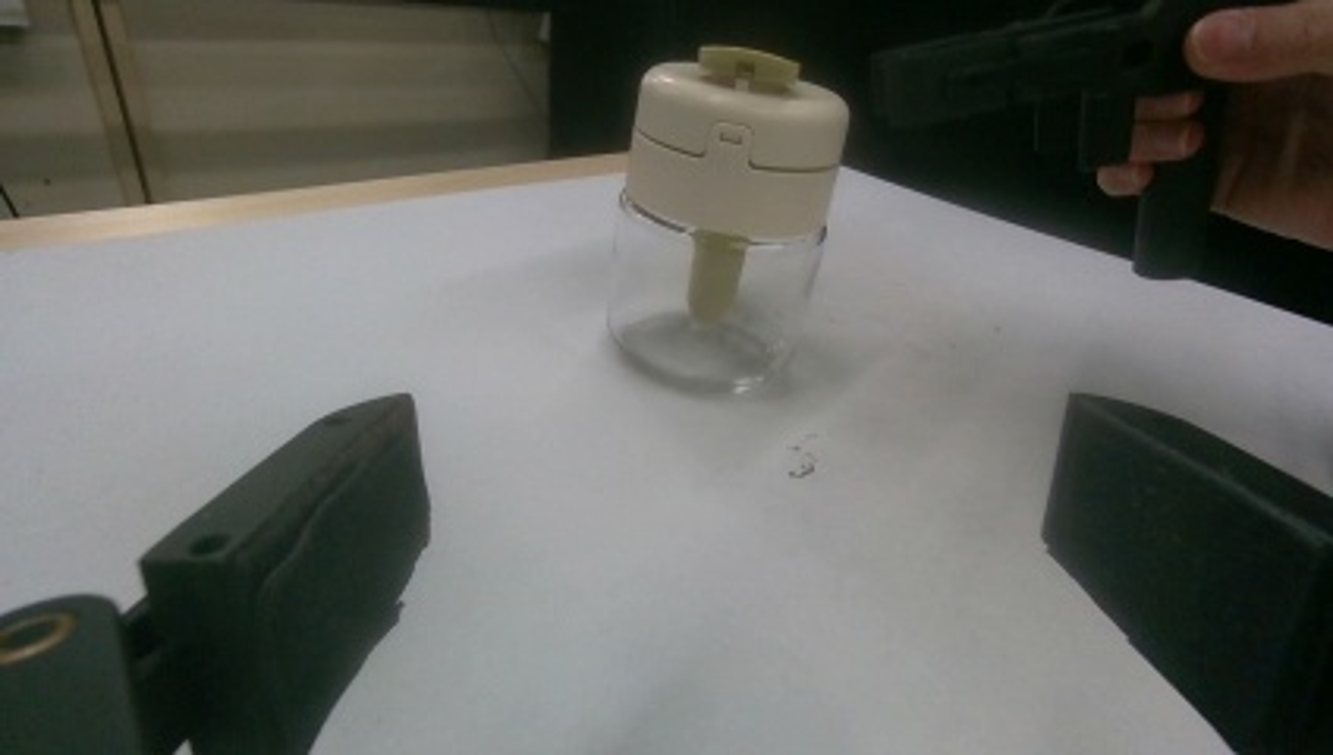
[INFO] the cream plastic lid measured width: 7.1 centimetres
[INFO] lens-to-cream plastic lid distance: 22.4 centimetres
